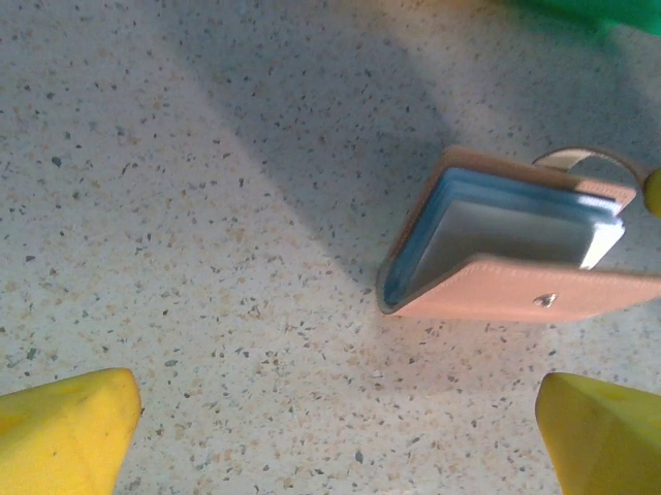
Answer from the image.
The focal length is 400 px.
[request] Report the point-to-point distance between the card holder located at (x=496, y=294) and the shiny metal stud located at (x=546, y=299). (in meters) No need to be exact. Leave out the unit.
[reply] 0.02
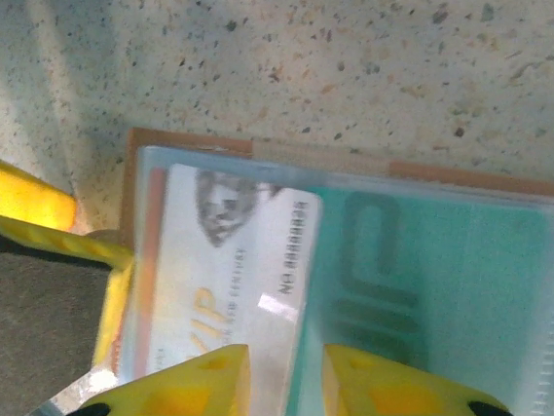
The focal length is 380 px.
[request] Report the point-to-point distance between the spot at pixel (x=512, y=40) and the white card located at (x=230, y=266). (in meters) No need to be exact. Leave out the unit.
[reply] 0.09
